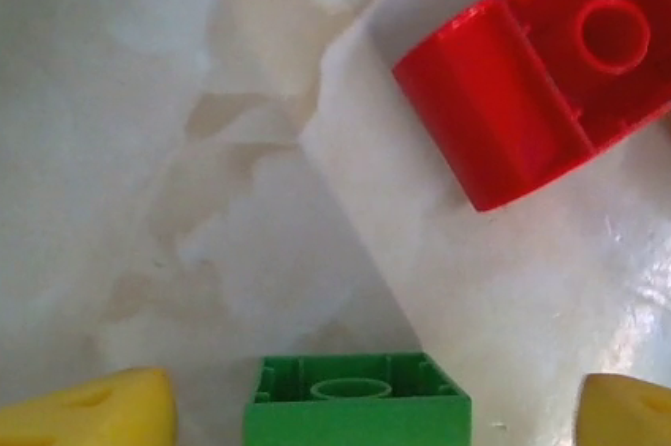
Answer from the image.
[request] In a horizontally mirrored copy of this shot, the red lego at <611, 34> sits on which side of the green brick at <355, 440>, right or left?
Options: right | left
[reply] left
[request] If the green brick at <355, 440> is pushed straight away from the red lego at <611, 34>, which way does the green brick at <355, 440> slide in the image, right or left?
Options: left | right
[reply] left
